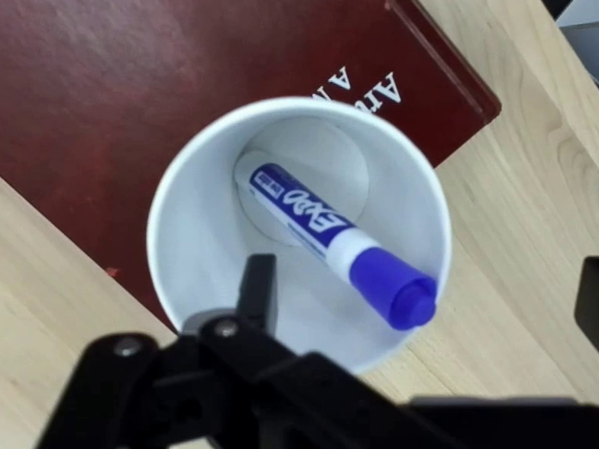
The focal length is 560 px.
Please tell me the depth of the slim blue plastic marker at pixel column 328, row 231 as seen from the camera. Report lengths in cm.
18.5
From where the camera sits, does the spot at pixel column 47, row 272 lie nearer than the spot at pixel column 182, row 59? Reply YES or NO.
NO.
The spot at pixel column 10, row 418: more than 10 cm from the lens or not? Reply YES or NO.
YES.
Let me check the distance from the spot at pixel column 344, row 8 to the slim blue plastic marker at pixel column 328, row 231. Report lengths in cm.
11.5
